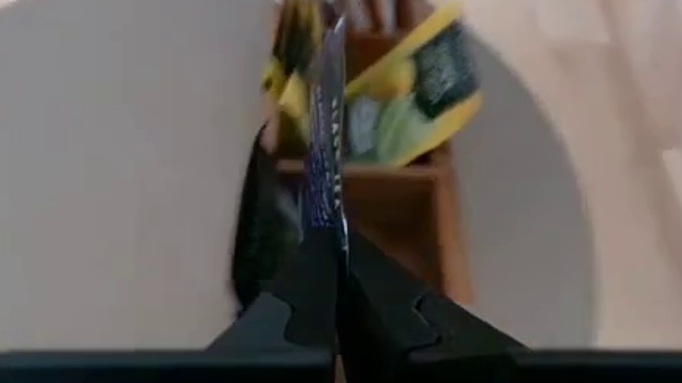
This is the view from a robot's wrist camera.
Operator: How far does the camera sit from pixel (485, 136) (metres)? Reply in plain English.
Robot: In this image, the depth of pixel (485, 136) is roughly 0.271 metres.
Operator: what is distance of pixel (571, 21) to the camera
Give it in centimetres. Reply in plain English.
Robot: Pixel (571, 21) is at a depth of 32.8 centimetres.
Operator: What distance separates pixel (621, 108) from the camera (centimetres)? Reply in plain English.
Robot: The range from the camera to pixel (621, 108) is 29.1 centimetres.
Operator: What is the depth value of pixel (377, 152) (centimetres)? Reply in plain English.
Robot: From the lens, pixel (377, 152) is about 22.4 centimetres away.
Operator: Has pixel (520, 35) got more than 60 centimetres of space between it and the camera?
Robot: no
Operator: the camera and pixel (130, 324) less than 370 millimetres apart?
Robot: yes
